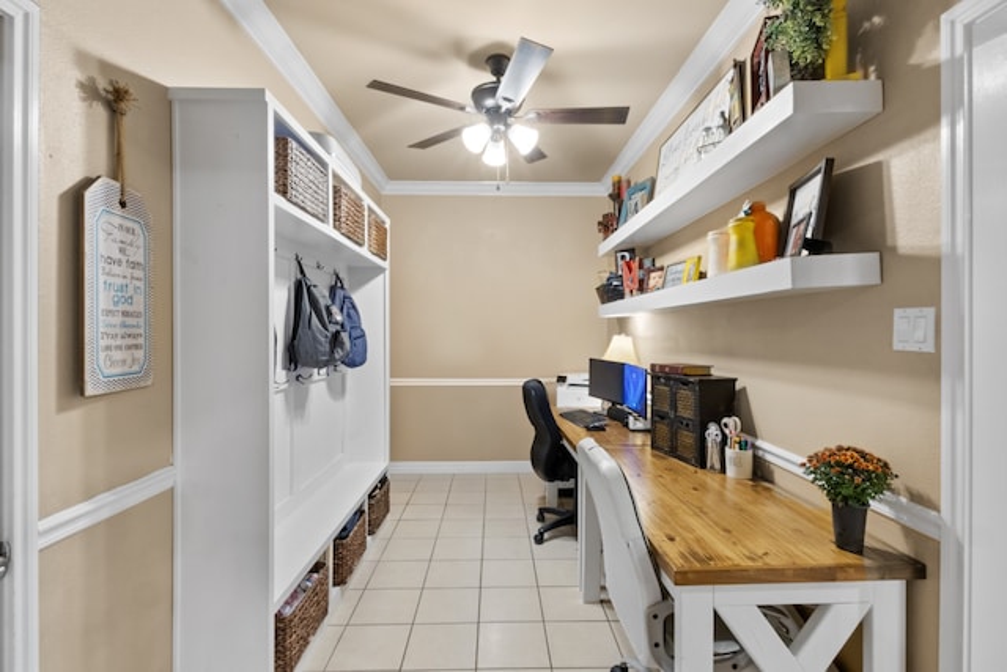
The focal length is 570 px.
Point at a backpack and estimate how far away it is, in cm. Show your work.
Location: (315, 328)
Endpoints: (299, 257), (321, 367)
Size in pixels = sqrt((321 - 299)^2 + (367 - 257)^2) = 112 px
True size ≈ 48.2 cm
Distance = focal length * true size / size in pixels = 570 * 48.2 / 112 = 245.3 cm
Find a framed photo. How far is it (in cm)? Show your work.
Location: (700, 129)
Endpoints: (655, 194), (743, 68)
Size in pixels = sqrt((743 - 655)^2 + (194 - 68)^2) = 154 px
True size ≈ 66.1 cm
Distance = focal length * true size / size in pixels = 570 * 66.1 / 154 = 244.7 cm
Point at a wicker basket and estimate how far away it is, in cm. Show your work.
Location: (299, 177)
Endpoints: (279, 137), (323, 221)
Size in pixels = sqrt((323 - 279)^2 + (221 - 137)^2) = 95 px
True size ≈ 32.6 cm
Distance = focal length * true size / size in pixels = 570 * 32.6 / 95 = 195.6 cm
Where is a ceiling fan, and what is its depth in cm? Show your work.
Location: (505, 107)
Endpoints: (367, 85), (628, 107)
Size in pixels = sqrt((628 - 367)^2 + (107 - 85)^2) = 262 px
True size ≈ 117.3 cm
Distance = focal length * true size / size in pixels = 570 * 117.3 / 262 = 255.2 cm
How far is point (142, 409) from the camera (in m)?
1.60
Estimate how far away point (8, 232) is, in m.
1.25
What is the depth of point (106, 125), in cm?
149.2
